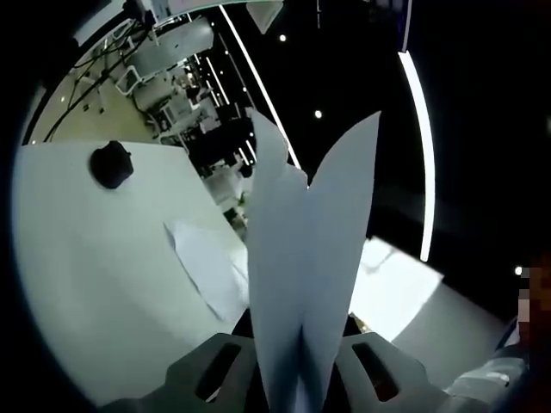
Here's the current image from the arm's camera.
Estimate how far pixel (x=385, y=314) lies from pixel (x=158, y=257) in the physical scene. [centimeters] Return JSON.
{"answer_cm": 276.3}
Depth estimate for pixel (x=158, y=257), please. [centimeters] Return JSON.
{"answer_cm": 19.4}
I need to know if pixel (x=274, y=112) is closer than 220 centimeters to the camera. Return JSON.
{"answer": false}
